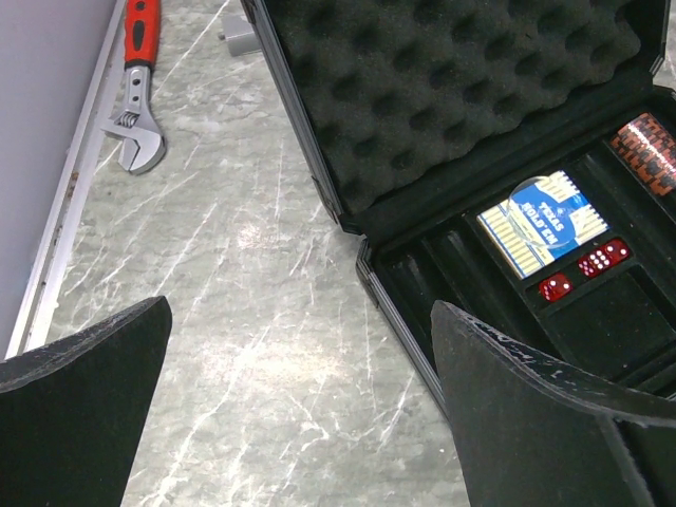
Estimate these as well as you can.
If you measured straight from the surface at <244, 383> to the blue deck near <544, 222> with a ruler, what would you get?
[A] 598 mm [B] 288 mm
Answer: B
In this picture, how far from the camera is the surface at <237, 376>?
[A] 197 mm [B] 101 mm [C] 385 mm
Answer: C
In terms of distance to the camera, which is greater: the surface at <244, 383> or the surface at <147, 58>?
[A] the surface at <244, 383> [B] the surface at <147, 58>
Answer: B
At what distance from the camera does the blue deck near <544, 222> appear?
[A] 853 mm [B] 391 mm [C] 1858 mm
Answer: B
what depth is the surface at <426, 130> at
[A] 527 mm [B] 1114 mm [C] 766 mm [D] 362 mm
Answer: D
Of the two, the surface at <12, 76> and the surface at <674, 54>, which one is farther back?
[A] the surface at <674, 54> [B] the surface at <12, 76>
Answer: A
What's the distance to the surface at <258, 332> from the camera position?
[A] 153 mm [B] 397 mm [C] 246 mm
Answer: B
The surface at <237, 376> is how far from the surface at <12, 76>?
[A] 482 mm [B] 945 mm [C] 344 mm [D] 675 mm
Answer: C
